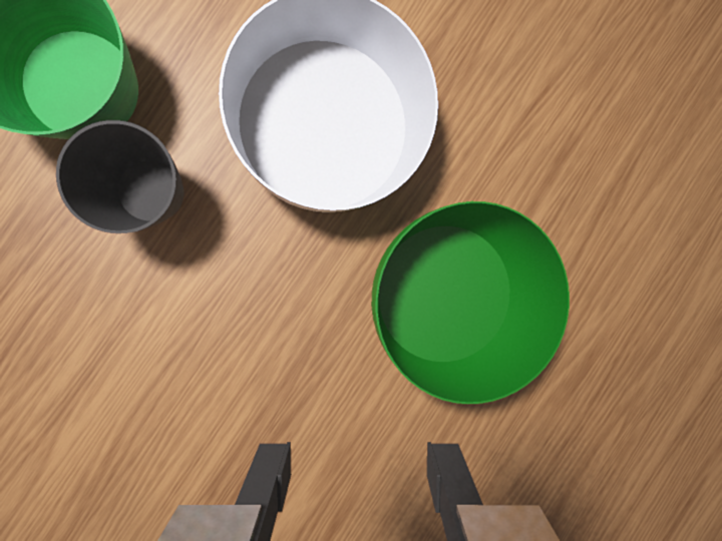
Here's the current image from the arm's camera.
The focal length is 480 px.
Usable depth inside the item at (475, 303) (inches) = 2.3
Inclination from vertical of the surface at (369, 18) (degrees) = 2
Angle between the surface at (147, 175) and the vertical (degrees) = 90
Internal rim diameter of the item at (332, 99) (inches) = 5.0
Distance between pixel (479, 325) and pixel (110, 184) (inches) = 11.0
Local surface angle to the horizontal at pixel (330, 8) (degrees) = 88
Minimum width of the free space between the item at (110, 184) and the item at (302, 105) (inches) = 1.3
